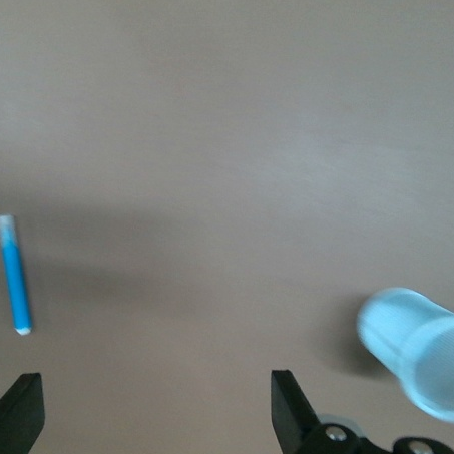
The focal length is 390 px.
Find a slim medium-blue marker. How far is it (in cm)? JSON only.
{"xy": [5, 220], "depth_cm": 41.7}
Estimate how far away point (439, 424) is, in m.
0.421
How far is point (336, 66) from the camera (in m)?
0.382
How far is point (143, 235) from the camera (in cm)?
41.4
